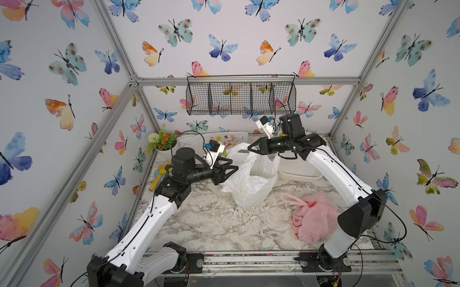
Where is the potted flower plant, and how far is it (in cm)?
(164, 143), 99.1 cm
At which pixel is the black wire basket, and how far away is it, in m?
(211, 94), 0.998 m
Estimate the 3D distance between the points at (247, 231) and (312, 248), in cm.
29.1
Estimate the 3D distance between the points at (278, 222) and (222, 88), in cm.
73.8
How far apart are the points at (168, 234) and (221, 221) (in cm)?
24.7
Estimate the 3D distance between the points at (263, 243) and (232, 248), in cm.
13.8
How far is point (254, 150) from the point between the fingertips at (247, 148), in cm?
3.8
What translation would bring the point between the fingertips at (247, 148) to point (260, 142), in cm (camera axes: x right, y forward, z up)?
4.4, -4.8, 2.2
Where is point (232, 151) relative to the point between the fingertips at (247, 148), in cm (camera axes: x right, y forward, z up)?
-6.5, 2.7, -1.4
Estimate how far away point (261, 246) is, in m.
0.80
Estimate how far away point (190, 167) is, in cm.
55.1
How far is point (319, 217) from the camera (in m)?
0.73
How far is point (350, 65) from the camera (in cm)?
92.0
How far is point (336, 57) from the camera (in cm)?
88.5
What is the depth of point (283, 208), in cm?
91.0
